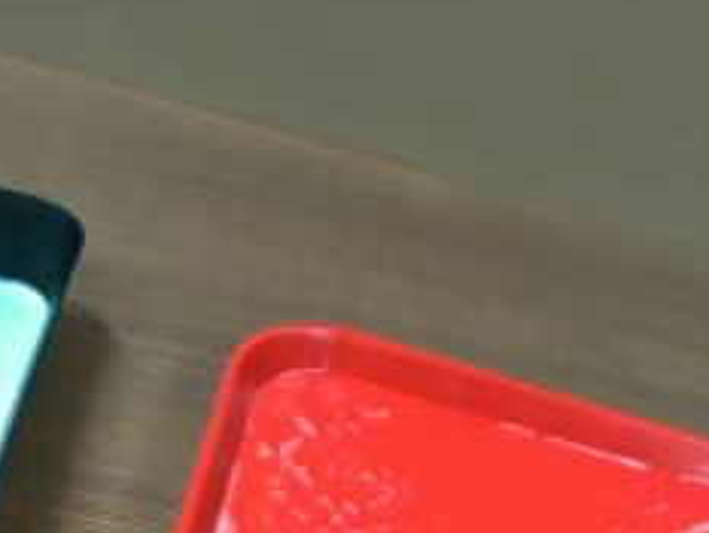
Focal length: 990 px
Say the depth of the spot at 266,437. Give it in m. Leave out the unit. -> 0.369
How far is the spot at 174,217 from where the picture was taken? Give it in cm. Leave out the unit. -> 48.7
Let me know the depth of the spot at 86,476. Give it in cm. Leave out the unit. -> 33.2
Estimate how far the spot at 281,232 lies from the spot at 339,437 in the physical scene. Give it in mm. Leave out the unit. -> 153
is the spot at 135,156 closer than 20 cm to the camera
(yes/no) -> No.
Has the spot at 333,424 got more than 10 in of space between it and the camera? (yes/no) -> Yes.
